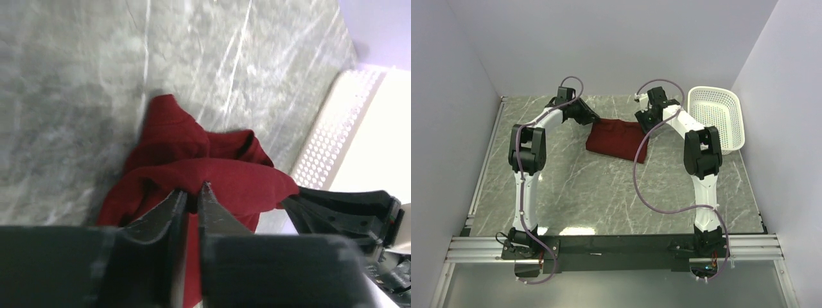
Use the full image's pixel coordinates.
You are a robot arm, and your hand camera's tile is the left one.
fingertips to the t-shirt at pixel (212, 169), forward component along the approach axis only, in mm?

The t-shirt at pixel (212, 169) is 15 mm ahead.

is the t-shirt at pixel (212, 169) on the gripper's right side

yes

